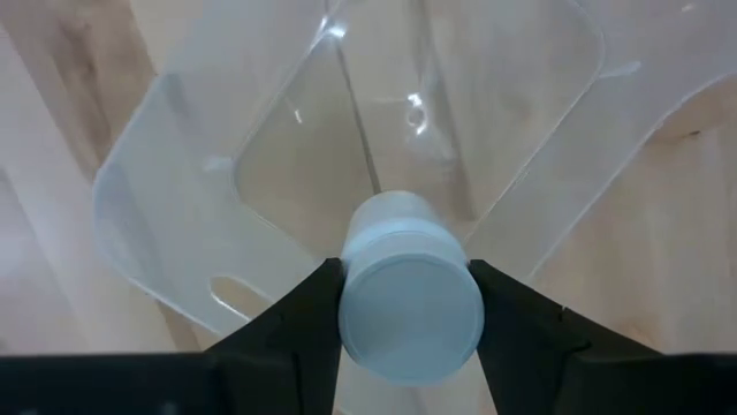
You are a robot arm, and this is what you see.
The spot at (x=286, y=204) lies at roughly 193 millimetres from the camera.
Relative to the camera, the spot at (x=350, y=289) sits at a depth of 91 millimetres.
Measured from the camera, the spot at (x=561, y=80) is 186 millimetres away.
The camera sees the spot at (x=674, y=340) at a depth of 217 millimetres.
